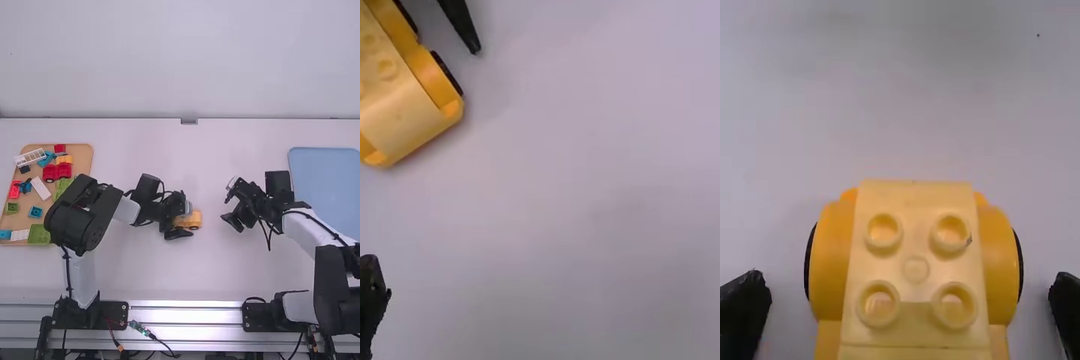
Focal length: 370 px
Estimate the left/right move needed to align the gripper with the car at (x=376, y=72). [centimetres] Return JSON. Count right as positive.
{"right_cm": -8.0}

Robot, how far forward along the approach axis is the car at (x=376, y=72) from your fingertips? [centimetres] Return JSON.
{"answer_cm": 8.3}

